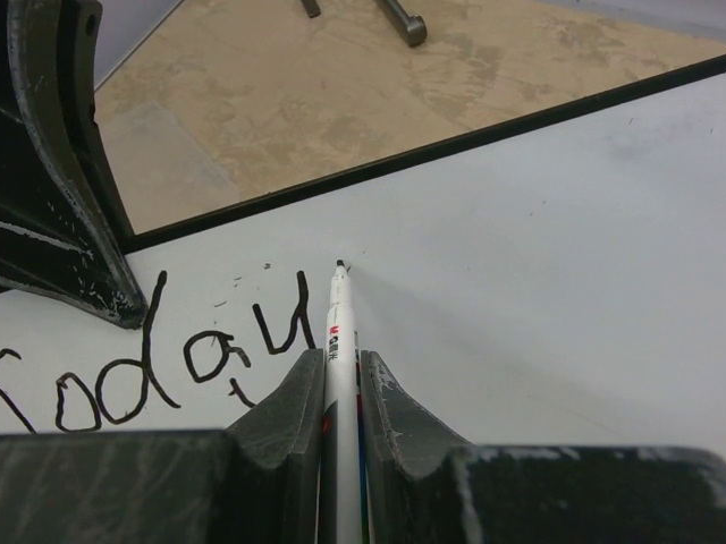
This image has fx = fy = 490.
Along the viewing direction, how far away is the surface at (401, 188)?
a. 0.19 m
b. 0.30 m
-> a. 0.19 m
Please identify which of the surface at (584, 294) and the surface at (466, 104) is nearest the camera.
a. the surface at (584, 294)
b. the surface at (466, 104)
-> a. the surface at (584, 294)
Find the real distance, not the image one, between the surface at (545, 94) and the surface at (378, 155).
a. 0.04 m
b. 0.17 m
c. 0.08 m
-> b. 0.17 m
Which is nearer to us in this shot, the surface at (378, 155) or the surface at (134, 269)?
a. the surface at (134, 269)
b. the surface at (378, 155)
-> a. the surface at (134, 269)
Estimate how far the surface at (355, 145) lies from the surface at (584, 294) in the physical scene.
a. 0.05 m
b. 0.34 m
c. 0.10 m
d. 0.18 m
-> b. 0.34 m
